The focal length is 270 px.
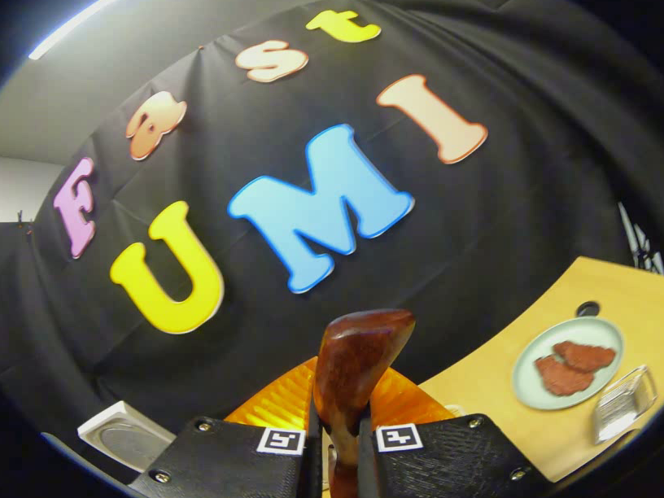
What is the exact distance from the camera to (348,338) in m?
0.07

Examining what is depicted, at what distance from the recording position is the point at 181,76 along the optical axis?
59.7cm

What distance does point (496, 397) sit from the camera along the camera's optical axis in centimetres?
31.4

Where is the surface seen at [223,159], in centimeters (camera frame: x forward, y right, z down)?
(58.6, -27.2, -25.2)

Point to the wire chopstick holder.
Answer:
[621,415]

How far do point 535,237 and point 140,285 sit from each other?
1.08 metres

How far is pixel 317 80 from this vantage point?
579 millimetres

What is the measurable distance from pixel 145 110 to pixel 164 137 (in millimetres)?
217

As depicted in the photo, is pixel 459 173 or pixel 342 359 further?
pixel 459 173

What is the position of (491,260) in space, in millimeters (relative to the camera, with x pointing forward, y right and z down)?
(564, 390, 33)

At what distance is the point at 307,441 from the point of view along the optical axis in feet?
0.21

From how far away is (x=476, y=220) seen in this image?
563 millimetres

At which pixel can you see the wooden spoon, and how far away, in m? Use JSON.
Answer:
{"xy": [354, 373], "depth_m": 0.073}

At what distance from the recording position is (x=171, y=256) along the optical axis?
586mm

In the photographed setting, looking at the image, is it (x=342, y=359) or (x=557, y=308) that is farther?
(x=557, y=308)

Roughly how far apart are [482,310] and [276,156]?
66.5 cm

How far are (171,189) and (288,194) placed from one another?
1.070 feet

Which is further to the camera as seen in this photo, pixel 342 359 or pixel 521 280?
pixel 521 280

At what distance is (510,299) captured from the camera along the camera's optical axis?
1.853ft
